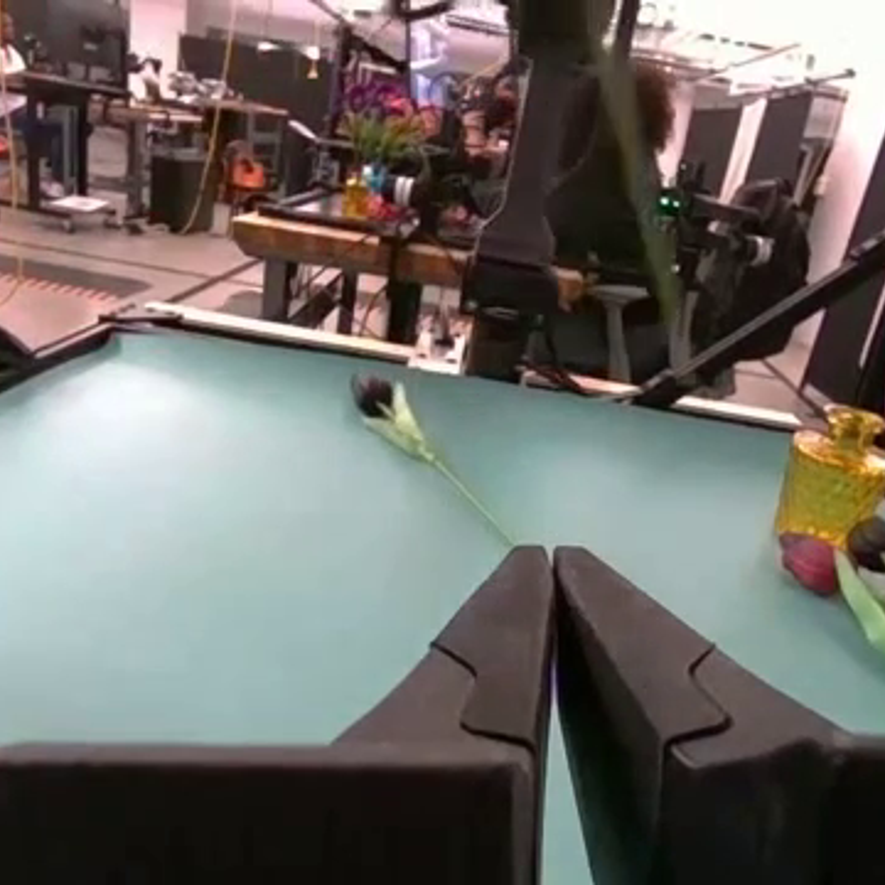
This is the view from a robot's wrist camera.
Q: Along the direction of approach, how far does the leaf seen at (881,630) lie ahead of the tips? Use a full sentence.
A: The approach depth from the fingertips to the leaf seen at (881,630) is about 29.5 cm.
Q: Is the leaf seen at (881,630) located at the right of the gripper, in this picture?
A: yes
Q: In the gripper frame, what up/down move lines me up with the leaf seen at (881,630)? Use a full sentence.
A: For the arm to point straight at the leaf seen at (881,630), its up/down shift in the gripper's frame is 19.7 cm down.
